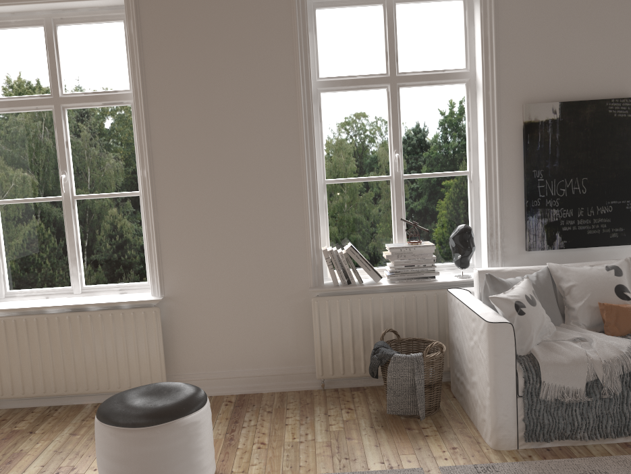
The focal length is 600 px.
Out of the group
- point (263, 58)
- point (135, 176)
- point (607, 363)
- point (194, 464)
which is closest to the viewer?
point (194, 464)

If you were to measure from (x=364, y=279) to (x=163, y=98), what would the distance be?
5.64 ft

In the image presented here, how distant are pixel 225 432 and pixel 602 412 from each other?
1.92 meters

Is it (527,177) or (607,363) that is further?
(527,177)

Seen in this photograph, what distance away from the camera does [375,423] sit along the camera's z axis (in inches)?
130

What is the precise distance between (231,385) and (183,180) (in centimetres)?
135

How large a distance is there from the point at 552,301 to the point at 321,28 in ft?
7.16

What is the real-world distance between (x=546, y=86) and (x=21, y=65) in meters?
3.32

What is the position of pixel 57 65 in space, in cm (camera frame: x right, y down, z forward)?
(-165, -110, 382)

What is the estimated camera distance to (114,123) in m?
3.88

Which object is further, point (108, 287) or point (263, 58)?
point (108, 287)

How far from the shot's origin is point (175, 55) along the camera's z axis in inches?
143

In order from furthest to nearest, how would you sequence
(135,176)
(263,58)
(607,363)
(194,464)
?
(135,176), (263,58), (607,363), (194,464)

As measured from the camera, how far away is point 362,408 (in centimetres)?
351

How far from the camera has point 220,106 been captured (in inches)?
145

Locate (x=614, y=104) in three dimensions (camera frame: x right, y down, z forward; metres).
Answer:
(1.82, -0.81, 3.69)

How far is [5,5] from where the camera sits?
3.62m

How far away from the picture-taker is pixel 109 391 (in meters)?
3.78

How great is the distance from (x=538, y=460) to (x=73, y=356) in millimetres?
2750

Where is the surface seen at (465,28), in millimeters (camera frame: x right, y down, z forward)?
(962, -1331, 3848)

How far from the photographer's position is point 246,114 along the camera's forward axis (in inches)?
145

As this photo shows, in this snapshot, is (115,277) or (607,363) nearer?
(607,363)

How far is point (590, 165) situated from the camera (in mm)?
3722
